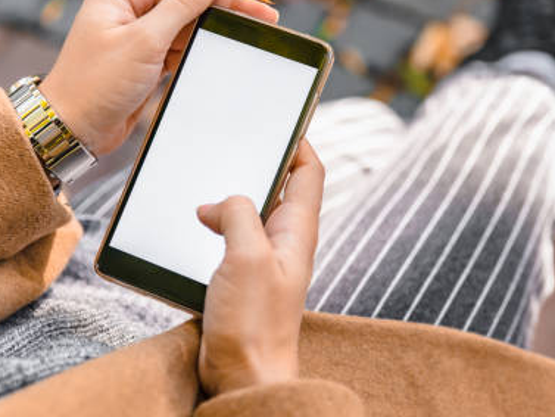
The wristwatch is how far from the camera?
Its depth is about 0.464 metres.

Range to the spot at <41, 95>?
Somewhere near 0.474 metres.

How far do you reckon the wristwatch at <49, 134> is from the spot at <41, 95>?
They're about 0.023 metres apart.

I need to know: is the spot at <105, 15> over 0.3 metres from the camera? Answer yes or no.
Yes

how far is it the spot at <265, 114> to the spot at <178, 100>
roughly 0.044 metres

Has the spot at <265, 114> got more than 0.28 metres of space between it and the camera? Answer yes or no.
Yes

